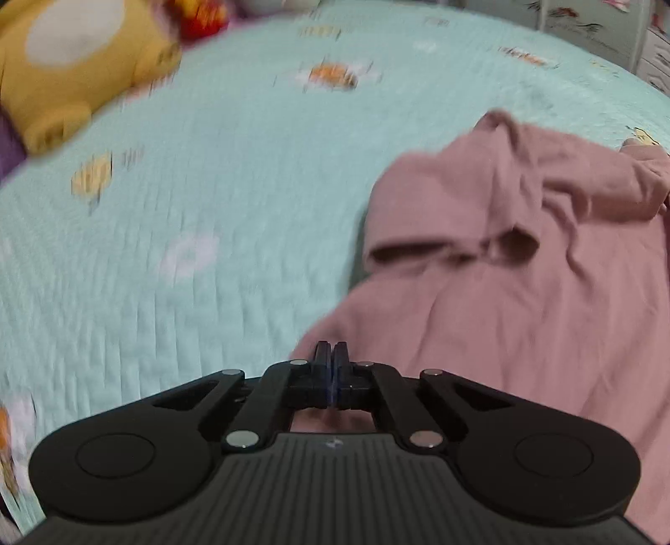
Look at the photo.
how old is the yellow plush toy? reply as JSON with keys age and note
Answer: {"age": null, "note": "can't tell the toy's age from a photo"}
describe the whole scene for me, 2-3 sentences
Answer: A black two-fingered gripper is at the bottom of the view, over a light mint quilted cover with small printed pictures. A crumpled dusty pink cloth lies on the right, partly folded over itself. A yellow plush toy and some other colorful items are at the top left, with pale furniture at the top right.
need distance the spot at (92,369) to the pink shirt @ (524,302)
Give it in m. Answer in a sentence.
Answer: The direct distance between the spot at (92,369) and the pink shirt @ (524,302) works out to 0.286 meters.
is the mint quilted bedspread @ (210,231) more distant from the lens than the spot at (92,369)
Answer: yep
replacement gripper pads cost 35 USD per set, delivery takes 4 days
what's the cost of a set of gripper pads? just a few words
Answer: 35 USD per set
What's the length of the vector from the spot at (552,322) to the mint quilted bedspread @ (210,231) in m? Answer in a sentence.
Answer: Going straight from the spot at (552,322) to the mint quilted bedspread @ (210,231) covers 0.243 meters.
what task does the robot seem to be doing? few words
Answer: Probably folding or picking up cloth
